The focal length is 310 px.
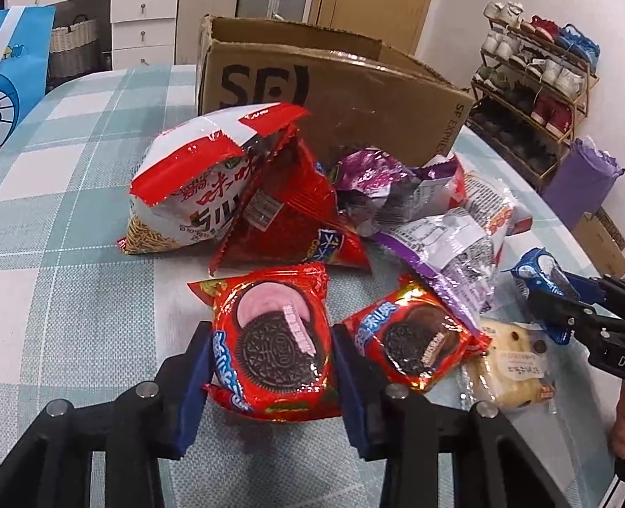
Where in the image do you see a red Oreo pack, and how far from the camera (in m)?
[274,343], 0.103 m

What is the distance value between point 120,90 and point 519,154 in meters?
1.747

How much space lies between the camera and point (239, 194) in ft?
0.443

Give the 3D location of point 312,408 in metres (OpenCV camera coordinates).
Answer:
(0.001, 0.051, 0.094)

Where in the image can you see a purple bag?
[581, 181]

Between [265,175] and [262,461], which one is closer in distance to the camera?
[262,461]

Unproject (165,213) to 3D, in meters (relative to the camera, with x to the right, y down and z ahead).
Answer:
(-0.055, -0.015, 0.108)

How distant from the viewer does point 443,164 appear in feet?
0.575

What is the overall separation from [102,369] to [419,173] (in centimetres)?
19.8

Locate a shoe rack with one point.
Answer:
(535, 85)

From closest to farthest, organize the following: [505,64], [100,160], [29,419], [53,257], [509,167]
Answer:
[29,419]
[53,257]
[100,160]
[509,167]
[505,64]

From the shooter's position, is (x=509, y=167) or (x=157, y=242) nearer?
(x=157, y=242)

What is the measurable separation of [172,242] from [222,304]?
5.6cm

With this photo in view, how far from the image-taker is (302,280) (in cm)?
12.8

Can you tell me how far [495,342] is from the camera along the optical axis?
0.157 metres

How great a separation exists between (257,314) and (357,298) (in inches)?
3.13

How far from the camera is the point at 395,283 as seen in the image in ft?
0.626

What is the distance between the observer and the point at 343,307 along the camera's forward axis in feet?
0.557

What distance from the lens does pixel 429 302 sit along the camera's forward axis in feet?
0.486

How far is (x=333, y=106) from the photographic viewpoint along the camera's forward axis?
18.3 centimetres
